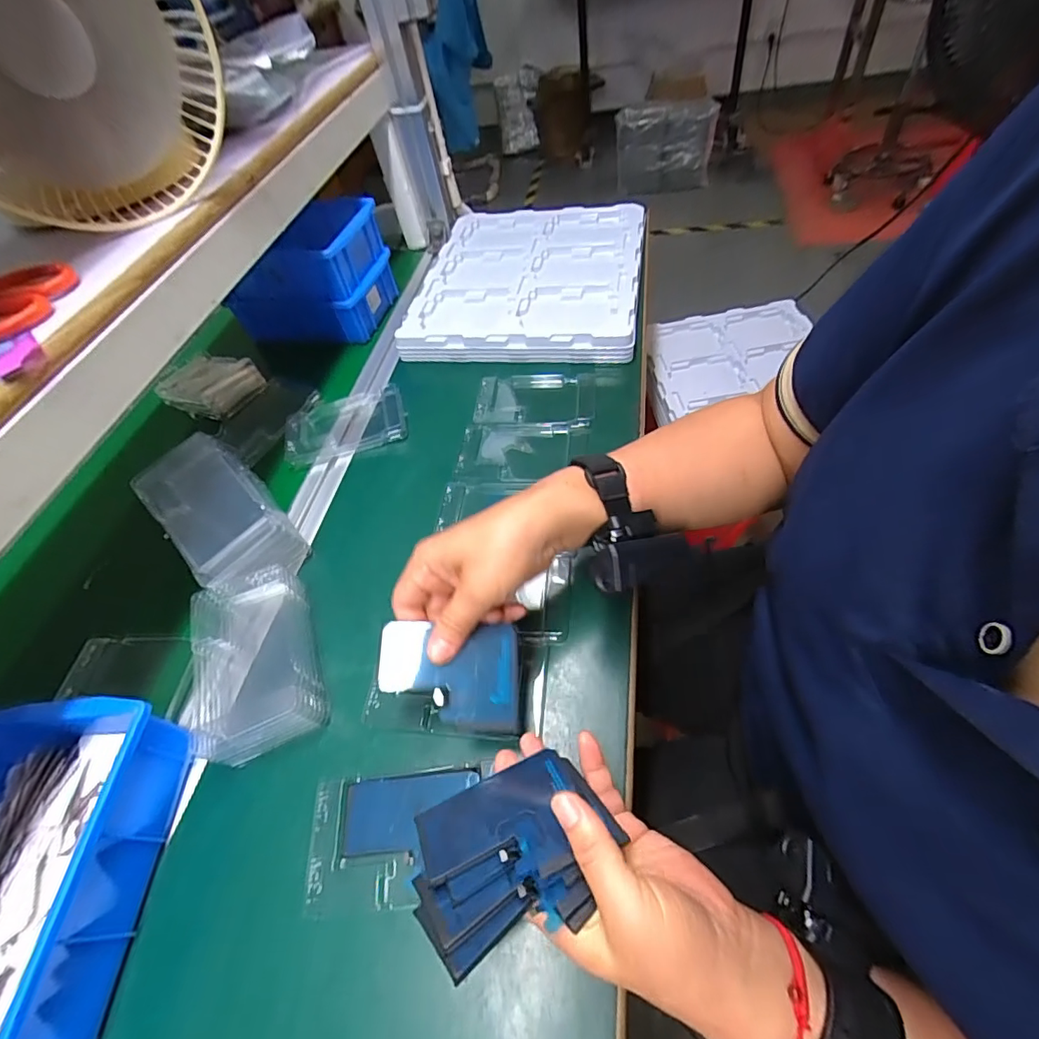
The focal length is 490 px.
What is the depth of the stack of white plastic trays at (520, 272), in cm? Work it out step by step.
Opposite edges: (395, 332), (637, 332)
True span: about 32.0 cm
Span in the image = 637 - 395 = 242 px
Distance = focal length * true span / span in the image = 490 * 32.0 / 242 = 64.8 cm
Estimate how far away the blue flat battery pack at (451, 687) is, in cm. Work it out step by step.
Opposite edges: (376, 677), (521, 677)
True span: about 9.2 cm
Span in the image = 521 - 376 = 145 px
Distance = focal length * true span / span in the image = 490 * 9.2 / 145 = 31.1 cm
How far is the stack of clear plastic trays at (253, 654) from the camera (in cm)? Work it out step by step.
Opposite edges: (254, 572), (253, 759)
True span: about 14.0 cm
Span in the image = sqrt((254 - 253)^2 + (759 - 572)^2) = 187 px
Distance = focal length * true span / span in the image = 490 * 14.0 / 187 = 36.7 cm
